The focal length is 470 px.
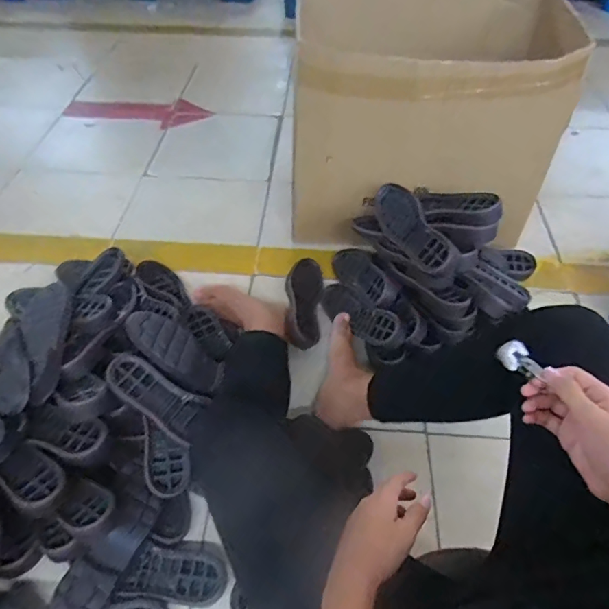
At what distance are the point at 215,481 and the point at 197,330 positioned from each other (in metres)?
0.321

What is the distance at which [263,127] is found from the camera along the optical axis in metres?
1.696

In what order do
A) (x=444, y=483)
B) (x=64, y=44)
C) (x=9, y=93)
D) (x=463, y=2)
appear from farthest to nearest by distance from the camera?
(x=64, y=44), (x=9, y=93), (x=463, y=2), (x=444, y=483)

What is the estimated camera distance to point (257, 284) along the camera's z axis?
1.201 meters

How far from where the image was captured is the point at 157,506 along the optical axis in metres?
0.797

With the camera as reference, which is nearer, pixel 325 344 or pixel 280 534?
pixel 280 534

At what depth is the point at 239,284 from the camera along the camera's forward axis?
1.213 m

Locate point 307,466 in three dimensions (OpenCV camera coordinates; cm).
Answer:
(0.6, 29.1, 85.0)

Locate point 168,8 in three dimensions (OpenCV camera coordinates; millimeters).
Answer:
(-700, -1522, 2426)

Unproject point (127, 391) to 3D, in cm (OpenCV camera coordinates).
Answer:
(-30.1, 14.8, 80.2)

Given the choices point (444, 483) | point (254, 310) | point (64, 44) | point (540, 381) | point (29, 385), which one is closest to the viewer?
point (540, 381)

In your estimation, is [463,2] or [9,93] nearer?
[463,2]

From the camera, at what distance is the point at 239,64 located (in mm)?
2187

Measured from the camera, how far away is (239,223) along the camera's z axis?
1.641 metres

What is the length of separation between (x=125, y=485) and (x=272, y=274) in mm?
592

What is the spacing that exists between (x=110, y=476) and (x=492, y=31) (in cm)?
137.8

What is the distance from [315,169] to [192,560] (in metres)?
0.828

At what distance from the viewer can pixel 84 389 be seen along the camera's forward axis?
0.789 metres

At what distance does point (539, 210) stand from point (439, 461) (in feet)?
2.787

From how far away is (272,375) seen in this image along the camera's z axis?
0.907 meters

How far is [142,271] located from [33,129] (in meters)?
0.993

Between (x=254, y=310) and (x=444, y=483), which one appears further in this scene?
(x=254, y=310)

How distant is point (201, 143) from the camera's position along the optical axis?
5.124 feet
